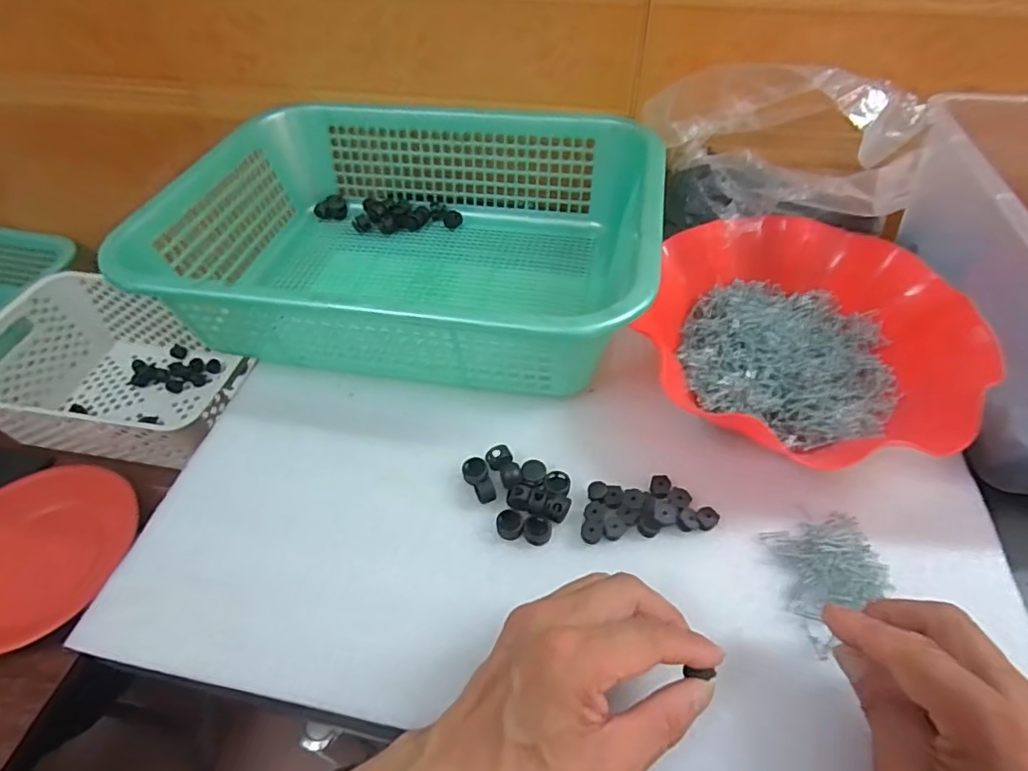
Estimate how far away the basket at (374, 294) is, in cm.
48.6
